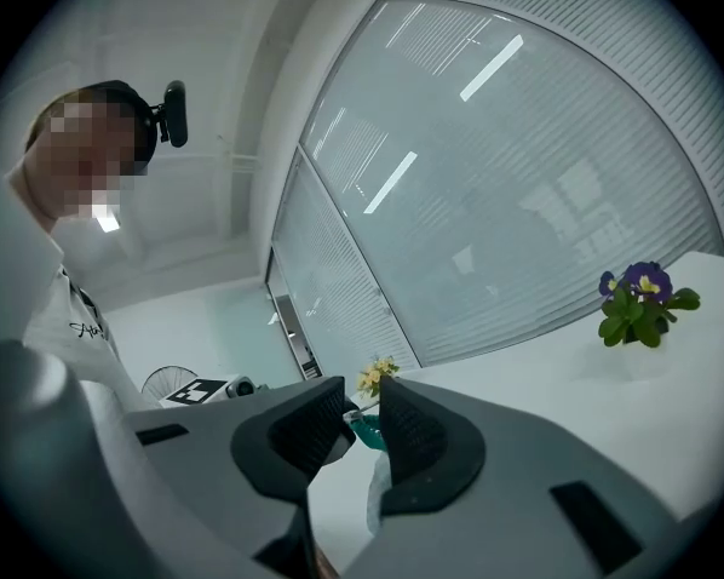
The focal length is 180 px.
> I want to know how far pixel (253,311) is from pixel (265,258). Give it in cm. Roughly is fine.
around 74 cm
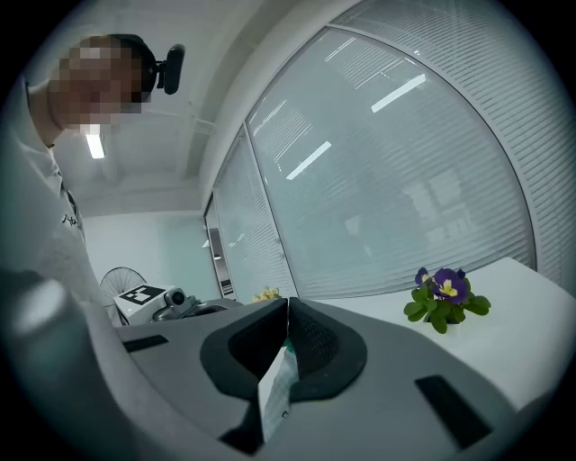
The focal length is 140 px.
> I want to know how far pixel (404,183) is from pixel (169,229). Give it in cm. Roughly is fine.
around 292 cm
